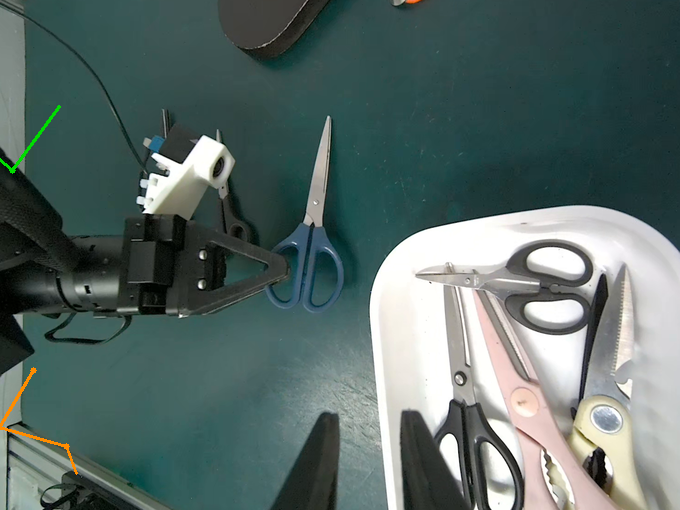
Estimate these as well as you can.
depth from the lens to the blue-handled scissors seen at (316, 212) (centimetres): 29.0
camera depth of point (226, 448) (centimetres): 34.5
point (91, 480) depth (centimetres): 45.8
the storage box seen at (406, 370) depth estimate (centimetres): 23.3
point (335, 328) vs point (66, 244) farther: point (335, 328)
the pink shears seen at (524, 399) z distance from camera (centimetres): 19.5
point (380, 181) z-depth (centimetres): 27.3
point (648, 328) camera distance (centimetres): 16.8
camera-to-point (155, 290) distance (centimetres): 22.3
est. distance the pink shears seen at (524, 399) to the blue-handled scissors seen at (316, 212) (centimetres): 21.2
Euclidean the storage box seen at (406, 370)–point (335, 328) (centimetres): 8.1
